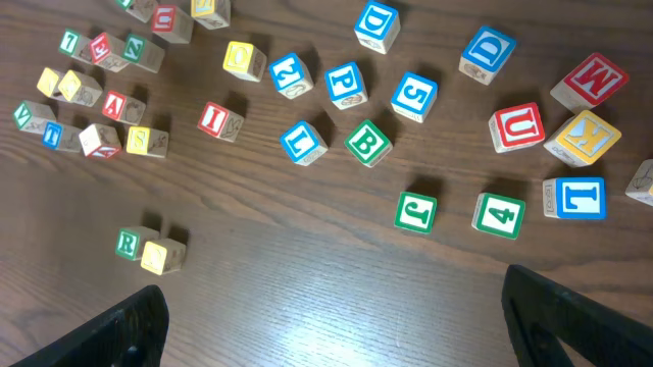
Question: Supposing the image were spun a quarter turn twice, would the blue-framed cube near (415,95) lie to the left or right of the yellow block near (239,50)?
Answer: Left.

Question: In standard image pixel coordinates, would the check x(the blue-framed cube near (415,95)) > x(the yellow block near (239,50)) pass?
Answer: Yes.

